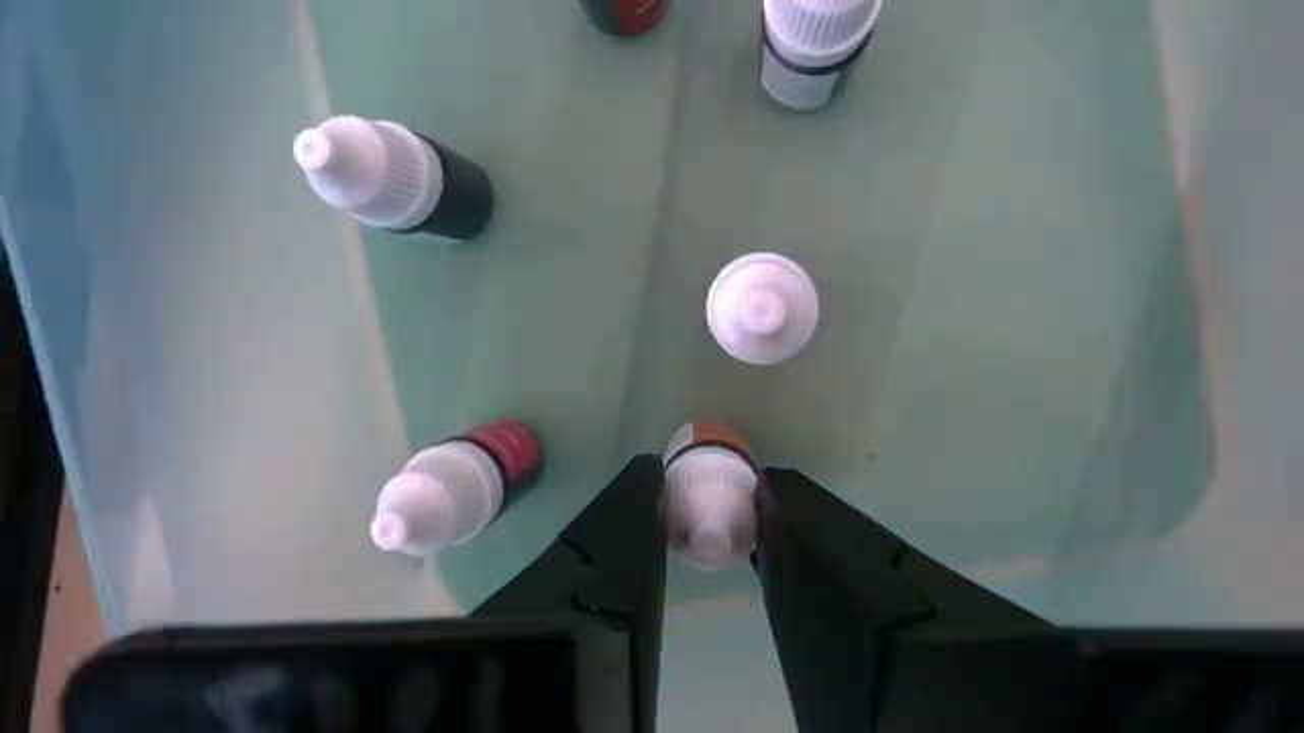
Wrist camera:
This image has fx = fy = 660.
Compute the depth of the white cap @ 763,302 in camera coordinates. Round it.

roughly 0.10 m

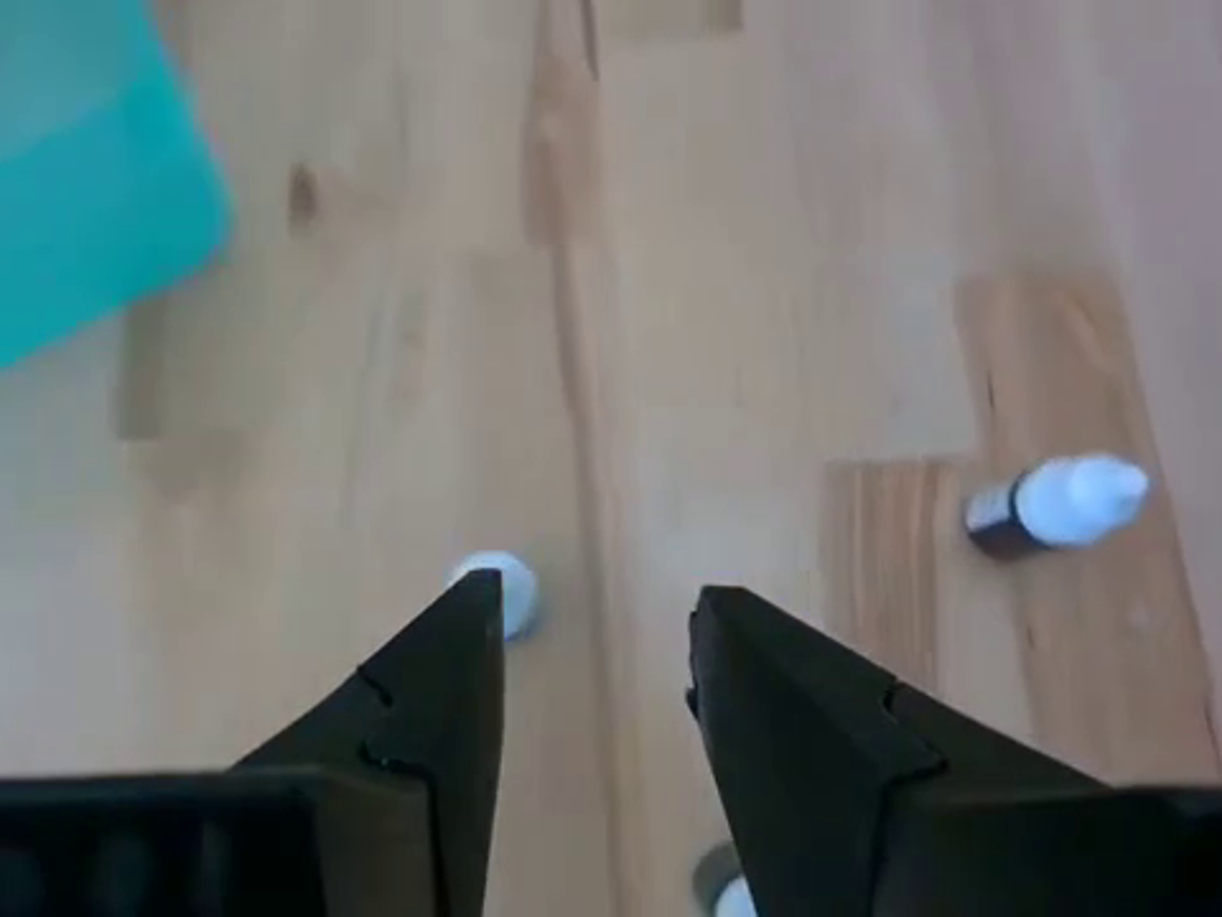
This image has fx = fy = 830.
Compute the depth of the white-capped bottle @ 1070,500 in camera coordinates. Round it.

roughly 0.16 m

